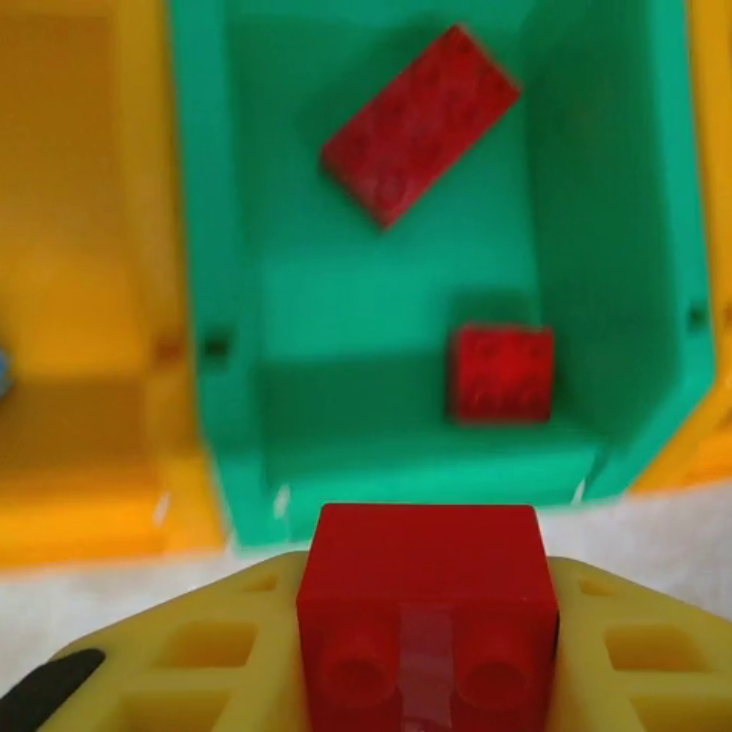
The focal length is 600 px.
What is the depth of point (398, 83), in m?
0.186
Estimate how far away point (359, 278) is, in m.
0.205
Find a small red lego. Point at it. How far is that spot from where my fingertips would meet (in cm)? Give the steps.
Where the fingertips would meet: at (429, 590), depth ≈ 9.4 cm
Small red lego: at (443, 102), depth ≈ 18.9 cm
Forward = object depth − fingertip depth = 18.9 − 9.4 = 9.5 cm
Right of the fingertips ≈ 0.5 cm
Down from the fingertips ≈ -11.9 cm
Total distance = √(forward² + right² + down²) = √(9.5² + 0.5² + (-11.9)²) = 15.2 cm
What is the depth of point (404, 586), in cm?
6.8
